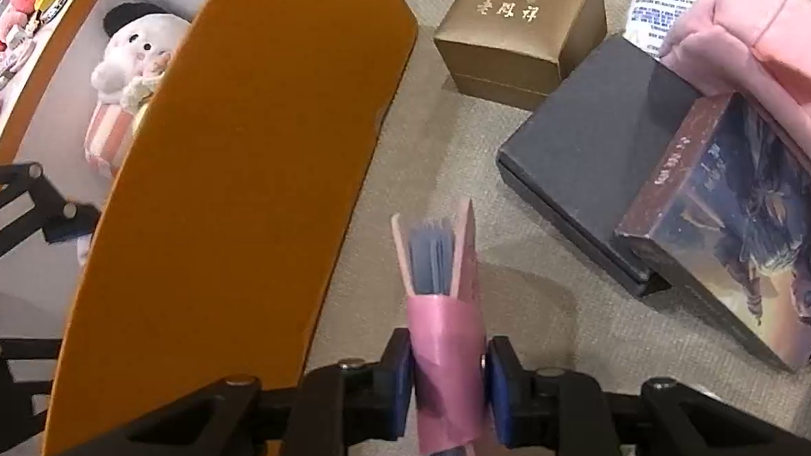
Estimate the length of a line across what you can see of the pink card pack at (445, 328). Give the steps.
Actual size ≈ 6.1 cm
Edge pixels: (433, 221), (460, 448)
Size in the image = √((460 - 433)² + (448 - 221)²) = 229 px
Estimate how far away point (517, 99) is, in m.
0.223
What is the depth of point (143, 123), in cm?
13.2
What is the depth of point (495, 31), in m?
0.196
